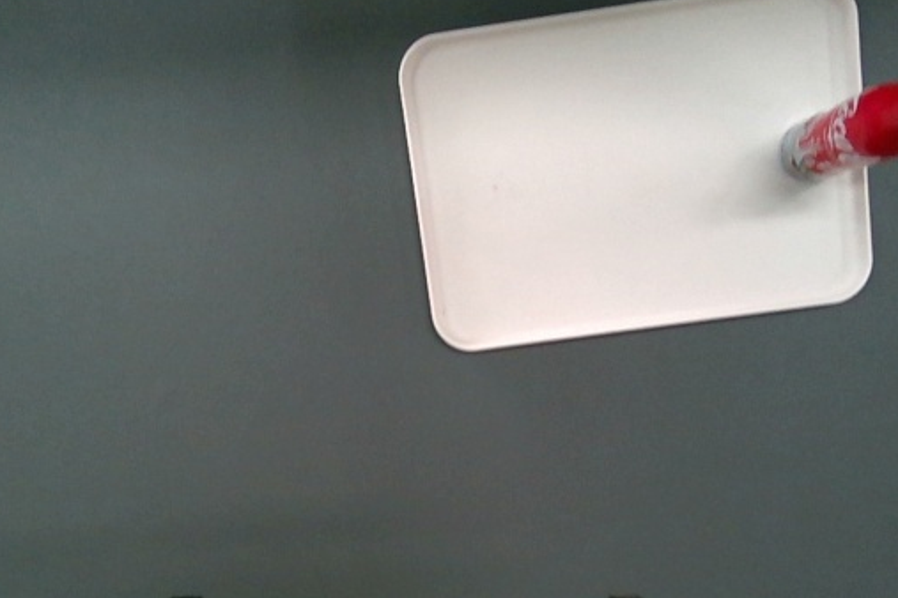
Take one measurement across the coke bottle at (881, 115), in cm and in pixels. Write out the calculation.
Physical size ≈ 4.7 cm
Endpoints: (874, 88), (893, 156)
Apparent size = √((893 - 874)² + (156 - 88)²) = 71 px
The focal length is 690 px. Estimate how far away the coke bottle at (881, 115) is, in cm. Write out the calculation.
Distance from the camera = focal length · physical size / apparent size = 690 · 4.7 / 71 = 45.7 cm
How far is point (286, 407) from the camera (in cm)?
61.2
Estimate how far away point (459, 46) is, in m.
0.56
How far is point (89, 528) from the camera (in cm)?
63.2
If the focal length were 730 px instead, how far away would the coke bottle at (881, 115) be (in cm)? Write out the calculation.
Distance from the camera = focal length · physical size / apparent size = 730 · 4.7 / 71 = 48.3 cm
